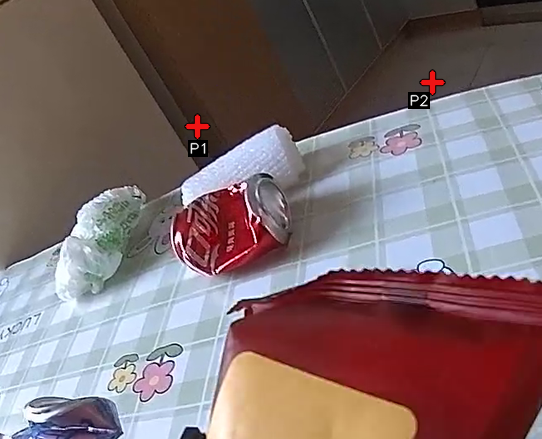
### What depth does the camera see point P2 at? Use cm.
It's about 170.1 centimeters away.

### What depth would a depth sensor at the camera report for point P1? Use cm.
Maybe 112.5 centimeters.

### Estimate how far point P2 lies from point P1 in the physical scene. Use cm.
approx 96.4 centimeters

